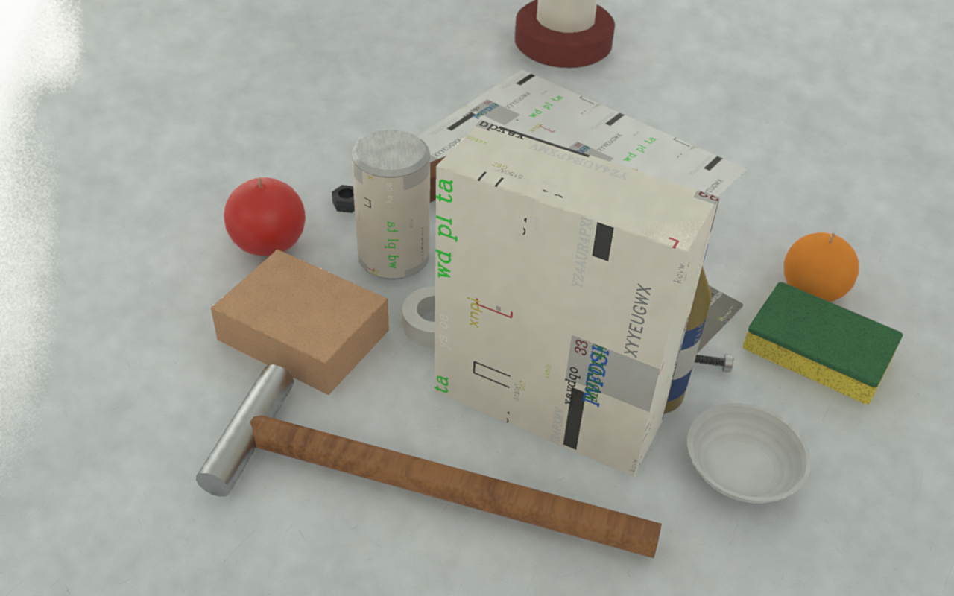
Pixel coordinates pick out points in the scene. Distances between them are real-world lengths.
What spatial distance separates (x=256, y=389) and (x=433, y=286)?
18.5cm

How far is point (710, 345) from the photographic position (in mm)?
851

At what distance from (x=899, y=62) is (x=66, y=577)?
3.519ft

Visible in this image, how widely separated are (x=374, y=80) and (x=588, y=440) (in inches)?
22.40

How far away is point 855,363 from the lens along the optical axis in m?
0.804

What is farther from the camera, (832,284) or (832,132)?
(832,132)

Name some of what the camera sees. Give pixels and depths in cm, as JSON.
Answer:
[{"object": "box", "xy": [302, 320], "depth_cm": 80.0}, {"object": "hammer", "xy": [405, 472], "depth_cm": 71.5}]

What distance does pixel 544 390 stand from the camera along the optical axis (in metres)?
0.733

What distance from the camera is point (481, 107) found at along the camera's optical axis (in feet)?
3.629

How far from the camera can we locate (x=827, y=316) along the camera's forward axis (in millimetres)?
843

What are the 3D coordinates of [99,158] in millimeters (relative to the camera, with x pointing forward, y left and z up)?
(1013, 386, 143)

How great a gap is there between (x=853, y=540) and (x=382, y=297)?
0.406 m

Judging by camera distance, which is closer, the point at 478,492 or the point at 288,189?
the point at 478,492

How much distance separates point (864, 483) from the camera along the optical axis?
0.750 m

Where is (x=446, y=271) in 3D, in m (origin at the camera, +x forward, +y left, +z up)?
(0.705, 0.022, 0.019)

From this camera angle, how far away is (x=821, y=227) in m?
0.973

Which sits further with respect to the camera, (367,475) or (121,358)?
(121,358)

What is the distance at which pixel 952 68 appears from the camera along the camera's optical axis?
1.207 metres
